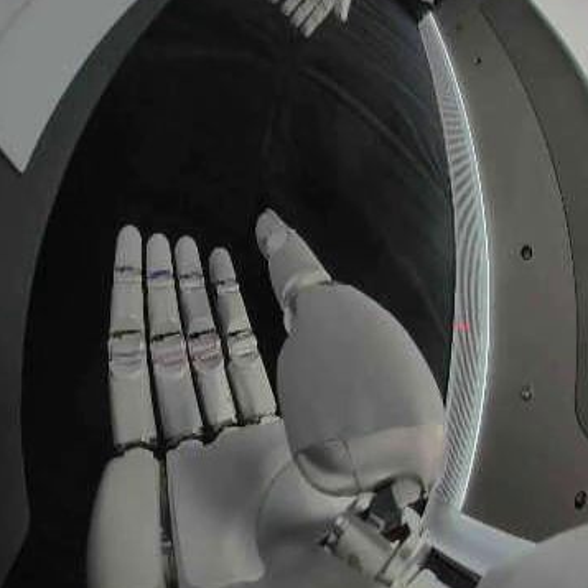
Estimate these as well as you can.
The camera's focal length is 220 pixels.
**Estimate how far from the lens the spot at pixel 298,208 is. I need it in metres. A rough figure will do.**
0.74 meters.

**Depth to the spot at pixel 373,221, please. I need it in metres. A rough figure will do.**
0.93 meters.

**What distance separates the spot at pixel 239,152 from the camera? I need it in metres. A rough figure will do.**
0.63 meters.

